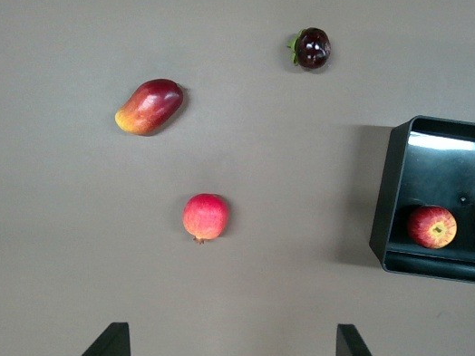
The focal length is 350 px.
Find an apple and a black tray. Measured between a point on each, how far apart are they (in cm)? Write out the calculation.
Apple: pixel (431, 226), depth ~ 57.1 cm
Black tray: pixel (442, 162), depth ~ 62.0 cm
Offset across the image ~ 11.9 cm
Depth offset = 62.0 - 57.1 = 4.9 cm
Total distance = sqrt(offset across the image**2 + depth offset**2) = sqrt(11.9**2 + 4.9**2) = 12.9 cm
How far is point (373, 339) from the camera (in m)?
0.680
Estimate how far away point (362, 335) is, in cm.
68.0
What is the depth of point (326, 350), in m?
0.687
